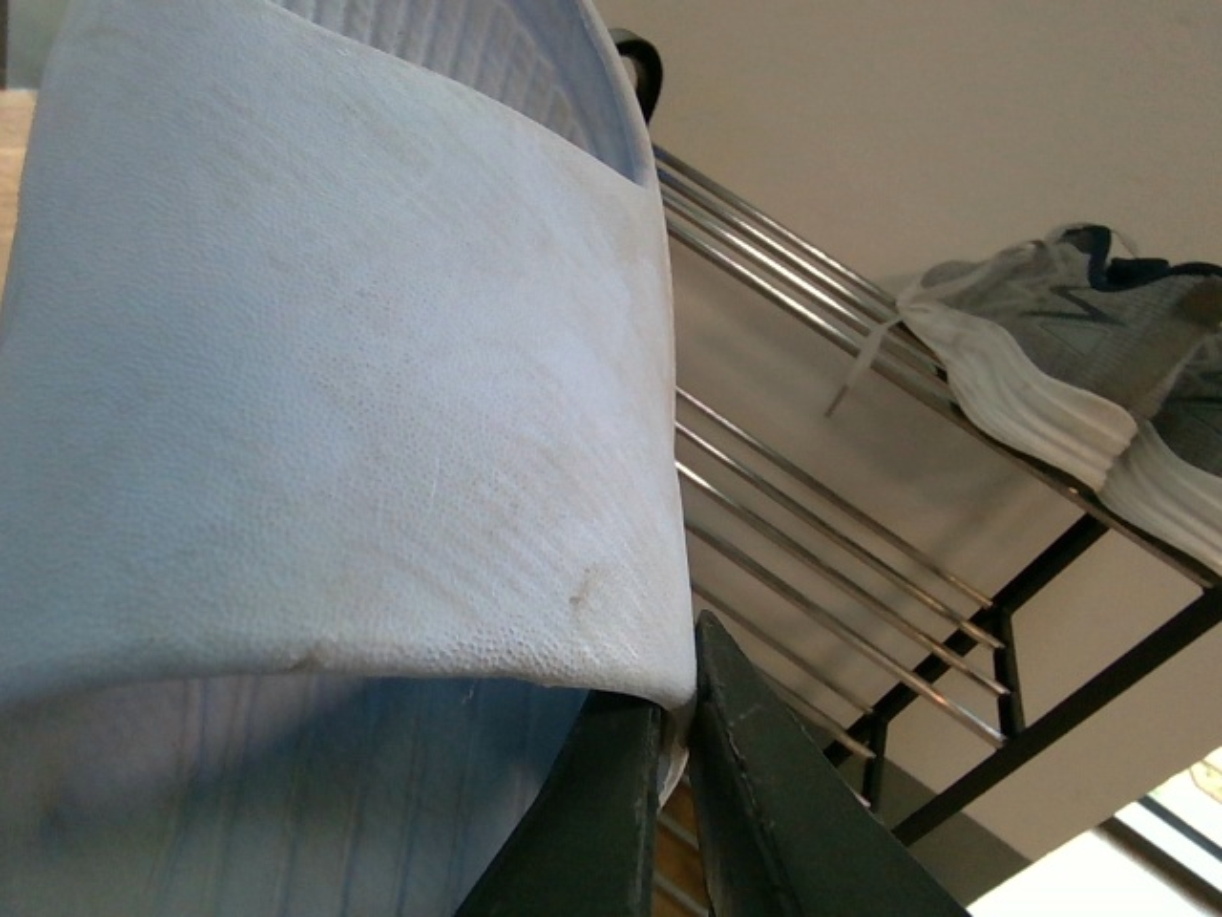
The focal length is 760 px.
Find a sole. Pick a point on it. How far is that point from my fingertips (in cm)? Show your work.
Where the fingertips would meet: at (671, 638), depth ≈ 10.0 cm
Sole: at (1045, 419), depth ≈ 39.1 cm
Forward = object depth - fingertip depth = 39.1 - 10.0 = 29.1 cm
Right of the fingertips ≈ 21.7 cm
Down from the fingertips ≈ -4.7 cm
Total distance = √(forward² + right² + down²) = √(29.1² + 21.7² + (-4.7)²) = 36.6 cm
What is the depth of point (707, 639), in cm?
8.6
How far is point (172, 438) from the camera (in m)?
0.062
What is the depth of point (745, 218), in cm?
56.5
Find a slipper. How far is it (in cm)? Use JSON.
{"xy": [340, 524], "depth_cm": 6.2}
